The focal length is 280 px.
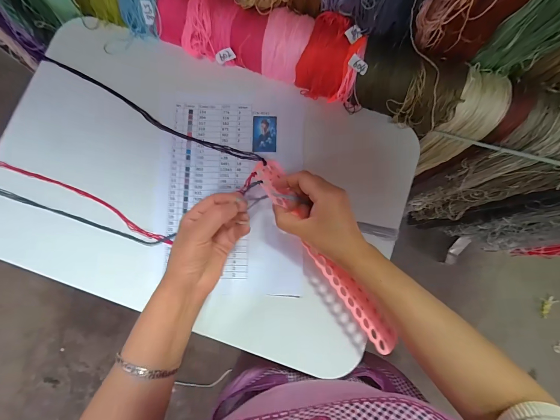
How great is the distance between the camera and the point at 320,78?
1.299 ft

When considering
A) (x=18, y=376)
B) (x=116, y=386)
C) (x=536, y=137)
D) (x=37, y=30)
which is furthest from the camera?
(x=18, y=376)

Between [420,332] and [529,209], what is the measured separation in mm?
395

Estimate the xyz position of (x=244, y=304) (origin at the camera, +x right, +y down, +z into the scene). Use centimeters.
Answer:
(-5.1, 13.7, 40.9)

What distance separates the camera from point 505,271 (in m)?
1.30

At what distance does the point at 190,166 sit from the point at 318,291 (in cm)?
25.8

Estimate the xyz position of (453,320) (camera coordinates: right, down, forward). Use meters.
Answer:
(0.192, 0.123, 0.315)

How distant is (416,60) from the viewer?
0.37 metres

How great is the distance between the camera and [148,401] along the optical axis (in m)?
0.28

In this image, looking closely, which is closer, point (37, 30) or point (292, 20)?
point (292, 20)

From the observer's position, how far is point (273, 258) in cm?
41.2

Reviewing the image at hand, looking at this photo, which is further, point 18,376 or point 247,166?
point 18,376

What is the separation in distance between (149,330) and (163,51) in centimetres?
40.0

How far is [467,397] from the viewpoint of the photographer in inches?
11.43

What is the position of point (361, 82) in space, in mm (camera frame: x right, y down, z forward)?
(112, -175, 387)

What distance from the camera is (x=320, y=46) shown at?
38.0 centimetres

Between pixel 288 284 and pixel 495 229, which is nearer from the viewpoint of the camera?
pixel 288 284

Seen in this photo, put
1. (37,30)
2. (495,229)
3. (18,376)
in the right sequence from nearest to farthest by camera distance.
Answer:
(37,30), (495,229), (18,376)

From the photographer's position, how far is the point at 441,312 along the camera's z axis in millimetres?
319

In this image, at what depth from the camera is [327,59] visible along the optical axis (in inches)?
15.01

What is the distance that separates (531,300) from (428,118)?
4.351 feet

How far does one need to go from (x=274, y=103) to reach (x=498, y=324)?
160.3 centimetres

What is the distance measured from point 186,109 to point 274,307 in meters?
0.32
